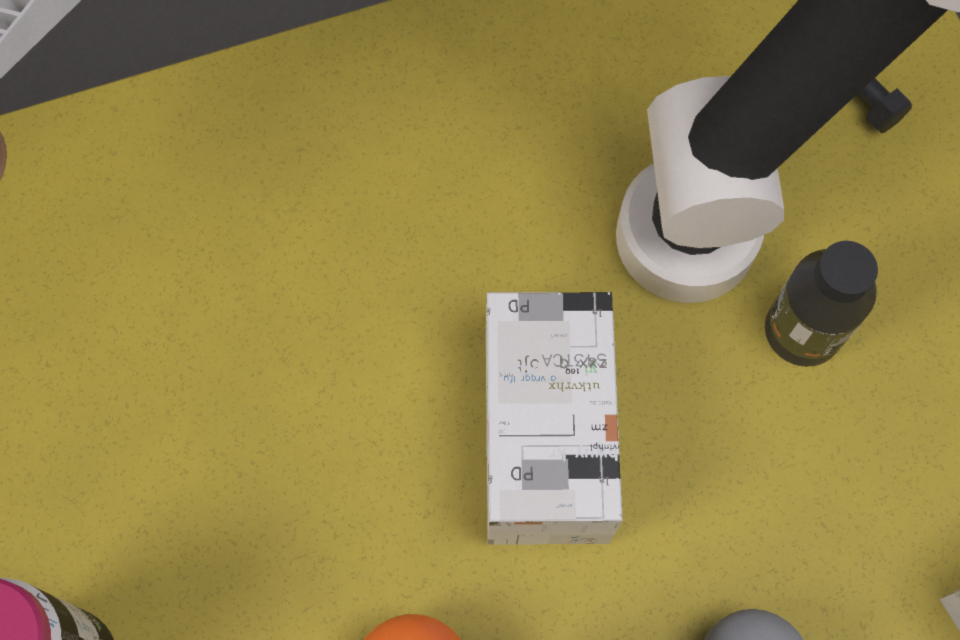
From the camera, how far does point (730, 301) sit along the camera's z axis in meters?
0.78

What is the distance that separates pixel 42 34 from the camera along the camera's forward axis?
580mm

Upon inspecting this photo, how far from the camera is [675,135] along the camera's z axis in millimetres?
675

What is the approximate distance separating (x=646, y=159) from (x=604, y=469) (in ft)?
0.74

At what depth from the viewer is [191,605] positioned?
0.71 metres

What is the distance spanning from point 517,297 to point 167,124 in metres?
0.26

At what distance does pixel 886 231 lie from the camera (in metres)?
0.79

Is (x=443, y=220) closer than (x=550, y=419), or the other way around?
(x=550, y=419)

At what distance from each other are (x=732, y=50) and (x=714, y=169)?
0.673 feet

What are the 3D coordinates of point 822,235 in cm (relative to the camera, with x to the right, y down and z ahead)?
(20.7, -5.1, 79.1)

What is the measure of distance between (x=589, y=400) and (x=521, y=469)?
0.169 ft

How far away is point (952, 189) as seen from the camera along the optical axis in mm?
802

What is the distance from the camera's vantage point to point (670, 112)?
681 mm

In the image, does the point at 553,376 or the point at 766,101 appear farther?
the point at 553,376

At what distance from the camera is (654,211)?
74.4 cm

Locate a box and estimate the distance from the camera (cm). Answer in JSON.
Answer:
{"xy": [551, 419], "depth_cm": 68.0}

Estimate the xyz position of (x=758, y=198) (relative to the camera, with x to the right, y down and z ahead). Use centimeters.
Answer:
(13.9, -6.1, 65.5)

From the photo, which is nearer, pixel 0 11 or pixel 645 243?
pixel 0 11
